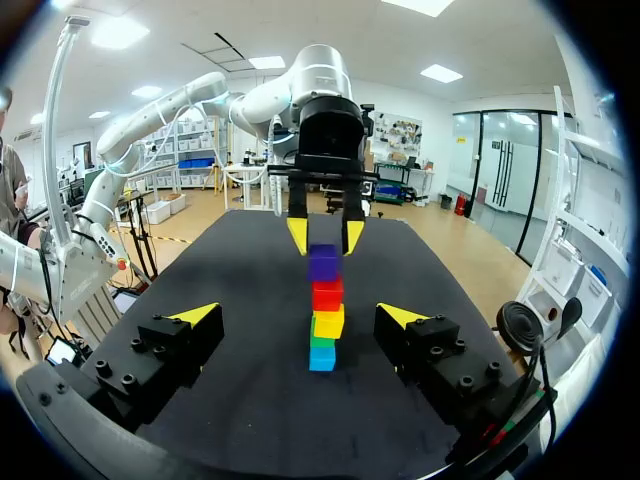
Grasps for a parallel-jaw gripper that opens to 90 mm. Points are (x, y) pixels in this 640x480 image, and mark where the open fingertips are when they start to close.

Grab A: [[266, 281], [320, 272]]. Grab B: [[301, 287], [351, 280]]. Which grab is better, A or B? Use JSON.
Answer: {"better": "B", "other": "finger_hits_object"}

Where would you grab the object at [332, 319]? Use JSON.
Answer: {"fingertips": [[299, 287], [350, 276]]}

